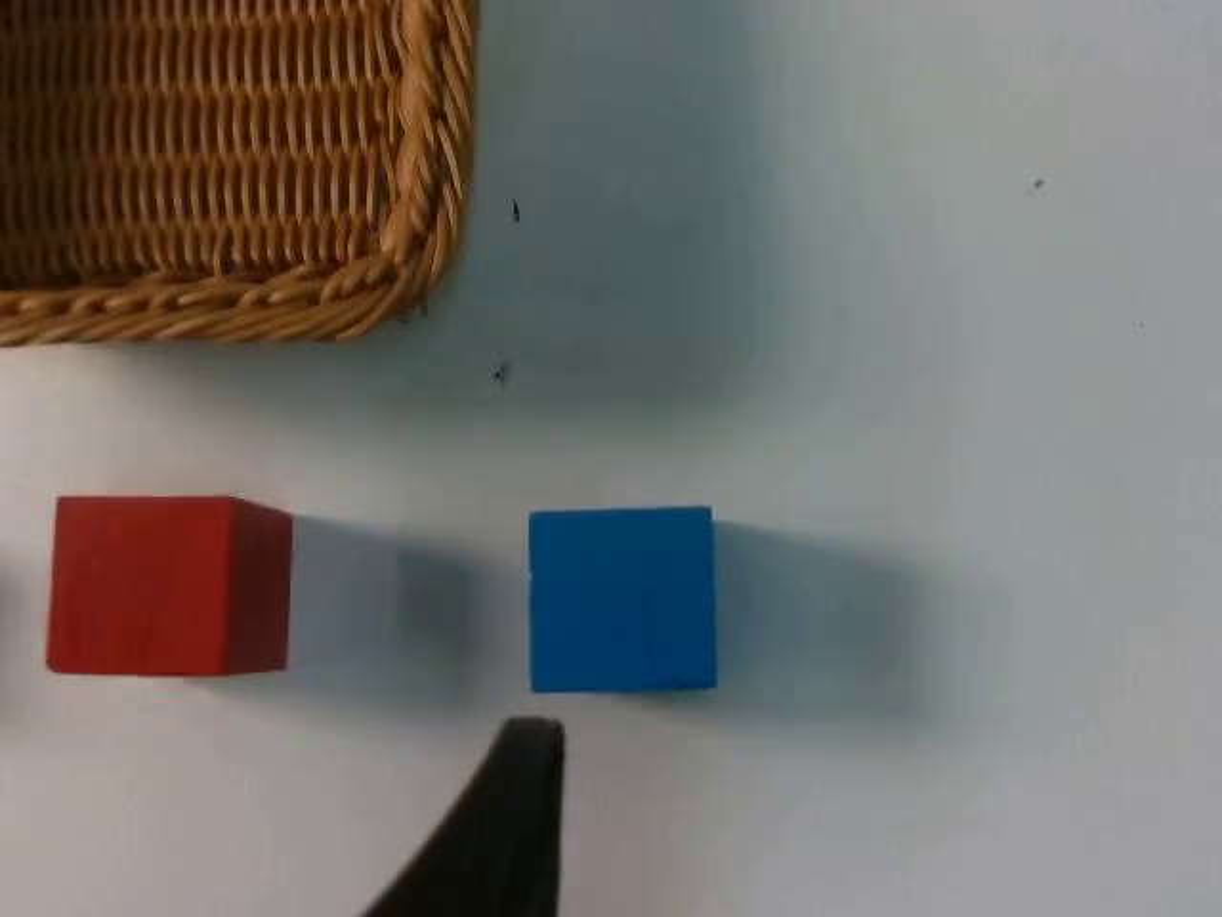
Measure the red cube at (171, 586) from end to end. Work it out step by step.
True span ≈ 6.6 cm
Opposite edges: (52, 586), (289, 586)
Span in pixels = 289 − 52 = 237 px
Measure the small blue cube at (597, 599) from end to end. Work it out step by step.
True span ≈ 4.9 cm
Opposite edges: (532, 601), (715, 598)
Span in pixels = √((715 − 532)² + (601 − 598)²) = 183 px
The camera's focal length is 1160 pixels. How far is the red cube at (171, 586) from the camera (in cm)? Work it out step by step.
Distance = focal length × true span ÷ span in pixels = 1160 × 6.6 ÷ 237 = 32.3 cm
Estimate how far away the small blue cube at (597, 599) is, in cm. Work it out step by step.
Distance = focal length × true span ÷ span in pixels = 1160 × 4.9 ÷ 183 = 31.1 cm
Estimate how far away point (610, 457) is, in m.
0.365
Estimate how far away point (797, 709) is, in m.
0.351
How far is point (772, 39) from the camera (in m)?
0.382
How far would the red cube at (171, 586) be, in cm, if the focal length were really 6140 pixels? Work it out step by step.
Distance = focal length × true span ÷ span in pixels = 6140 × 6.6 ÷ 237 = 171.0 cm
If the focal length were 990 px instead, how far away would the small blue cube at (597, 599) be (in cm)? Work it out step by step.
Distance = focal length × true span ÷ span in pixels = 990 × 4.9 ÷ 183 = 26.5 cm
